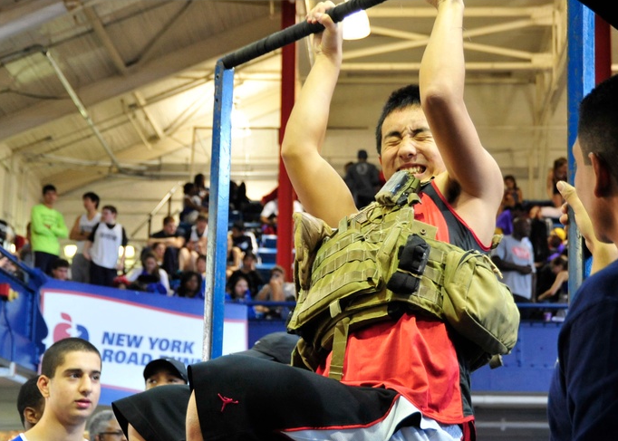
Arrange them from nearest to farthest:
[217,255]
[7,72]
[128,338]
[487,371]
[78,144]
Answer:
1. [217,255]
2. [128,338]
3. [487,371]
4. [7,72]
5. [78,144]

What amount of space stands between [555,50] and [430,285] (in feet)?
57.5

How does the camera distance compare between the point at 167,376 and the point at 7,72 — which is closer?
the point at 167,376

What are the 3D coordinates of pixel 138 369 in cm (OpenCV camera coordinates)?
(-185, 162, 1152)

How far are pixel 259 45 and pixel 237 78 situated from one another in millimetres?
17955

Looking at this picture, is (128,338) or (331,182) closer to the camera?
(331,182)

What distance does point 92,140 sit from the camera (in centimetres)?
2143

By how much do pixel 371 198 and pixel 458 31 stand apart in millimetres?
10601

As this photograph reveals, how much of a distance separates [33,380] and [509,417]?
38.8ft

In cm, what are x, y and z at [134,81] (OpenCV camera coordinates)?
(-313, -249, 1936)

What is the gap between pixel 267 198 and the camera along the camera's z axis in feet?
60.7

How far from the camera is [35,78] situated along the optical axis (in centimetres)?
1832

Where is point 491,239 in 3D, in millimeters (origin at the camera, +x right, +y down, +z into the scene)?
(401, 42, 2309)

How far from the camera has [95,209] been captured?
48.5ft

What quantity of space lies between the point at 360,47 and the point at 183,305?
370 inches

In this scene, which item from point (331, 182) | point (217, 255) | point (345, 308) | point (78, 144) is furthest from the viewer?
point (78, 144)

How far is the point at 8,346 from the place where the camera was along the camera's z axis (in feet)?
39.2

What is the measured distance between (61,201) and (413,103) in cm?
2013

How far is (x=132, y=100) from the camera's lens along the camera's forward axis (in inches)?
817

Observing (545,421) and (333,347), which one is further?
(545,421)

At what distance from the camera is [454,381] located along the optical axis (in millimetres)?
1959

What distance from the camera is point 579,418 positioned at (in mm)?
1442

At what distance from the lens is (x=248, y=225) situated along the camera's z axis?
18.0 metres
